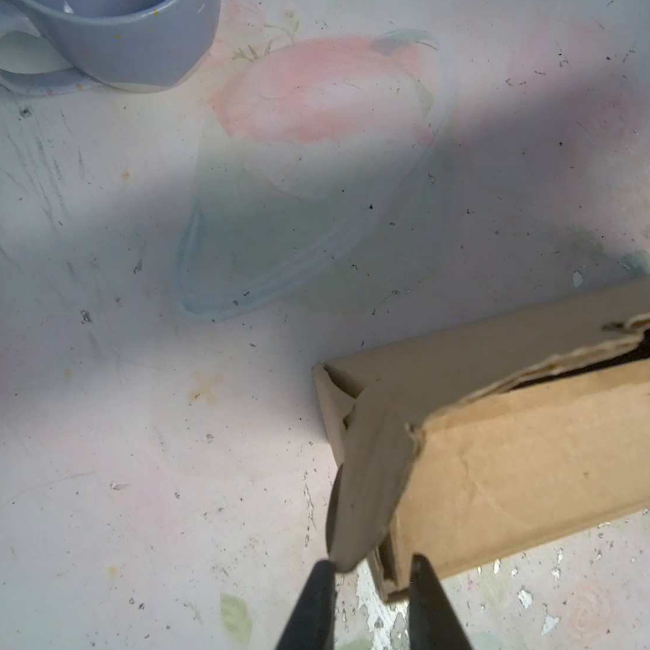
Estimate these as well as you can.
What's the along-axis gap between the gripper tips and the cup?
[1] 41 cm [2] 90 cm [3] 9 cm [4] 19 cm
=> [4]
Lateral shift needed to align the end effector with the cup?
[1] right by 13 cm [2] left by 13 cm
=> [2]
